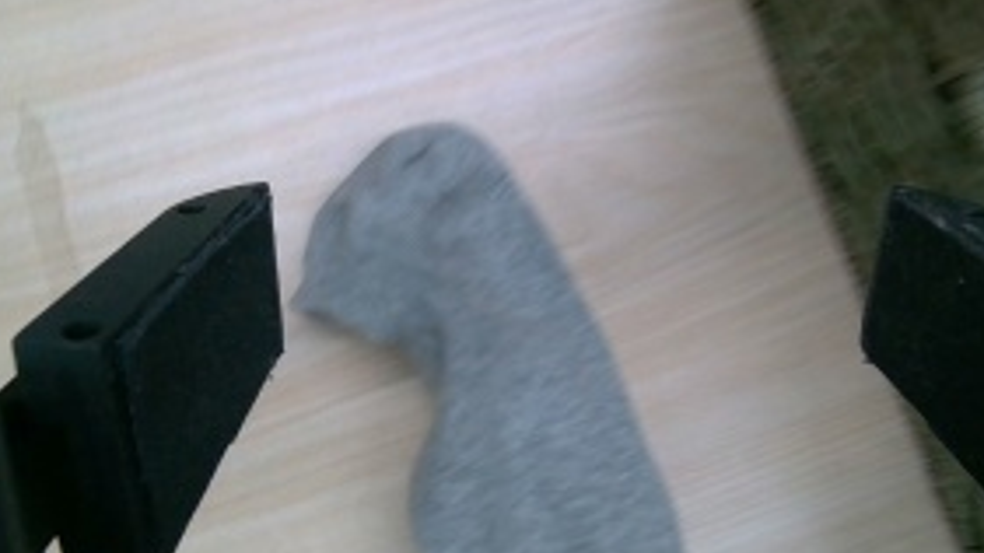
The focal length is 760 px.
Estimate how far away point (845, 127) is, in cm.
19.7
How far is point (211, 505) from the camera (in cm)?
19.8
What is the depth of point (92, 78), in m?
0.218
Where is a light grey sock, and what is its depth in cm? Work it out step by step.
Location: (544, 516)
Opposite edges: (427, 445), (609, 354)
Apparent size = √((609 - 427)² + (445 - 354)²) = 203 px
Real size ≈ 5.3 cm
Depth = focal length × real size / apparent size = 760 × 5.3 / 203 = 19.8 cm
